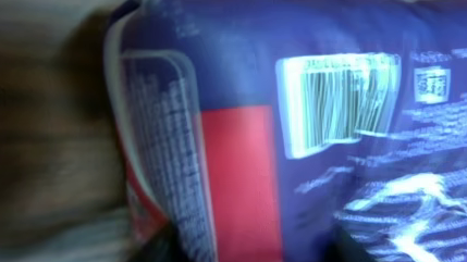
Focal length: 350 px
**What width must the gripper clear to close on the barcode at [338, 87]?**
1.9 cm

**how far away is the barcode at [338, 87] from the camera in this shot**
7.1 cm

